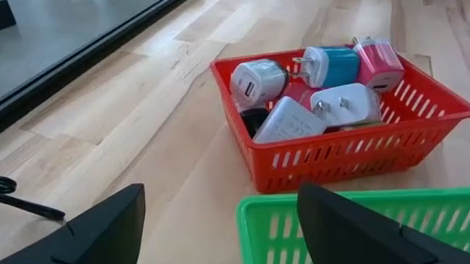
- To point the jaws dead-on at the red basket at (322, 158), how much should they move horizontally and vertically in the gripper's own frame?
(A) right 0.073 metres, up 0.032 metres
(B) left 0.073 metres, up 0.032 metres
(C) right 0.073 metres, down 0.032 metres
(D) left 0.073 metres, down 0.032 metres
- C
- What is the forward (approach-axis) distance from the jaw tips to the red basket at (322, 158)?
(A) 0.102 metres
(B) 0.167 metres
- A
